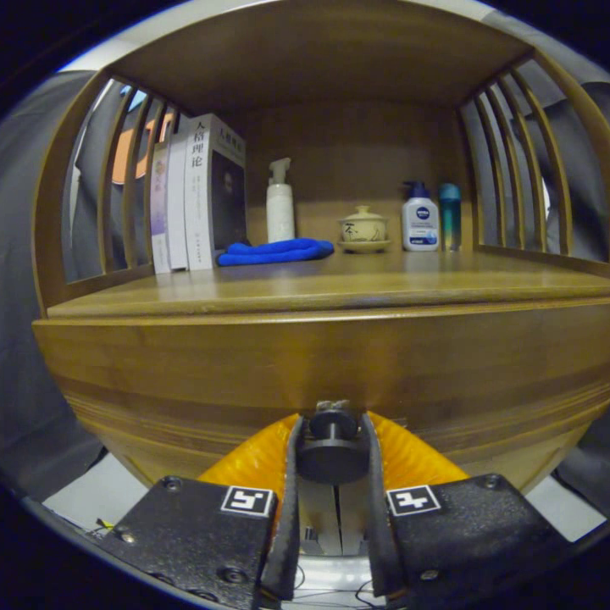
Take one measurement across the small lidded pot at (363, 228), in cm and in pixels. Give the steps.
Physical size ≈ 7.1 cm
Opposite edges: (340, 229), (388, 230)
Size in the image = √((388 − 340)² + (230 − 229)²) = 48 px
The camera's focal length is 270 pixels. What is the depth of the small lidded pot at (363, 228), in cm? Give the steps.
Depth = focal length × physical size / size in the image = 270 × 7.1 / 48 = 39.9 cm
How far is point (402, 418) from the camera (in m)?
0.14
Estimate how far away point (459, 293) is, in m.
0.13
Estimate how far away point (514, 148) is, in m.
0.26
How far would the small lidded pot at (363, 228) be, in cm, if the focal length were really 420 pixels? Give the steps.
Depth = focal length × physical size / size in the image = 420 × 7.1 / 48 = 62.1 cm
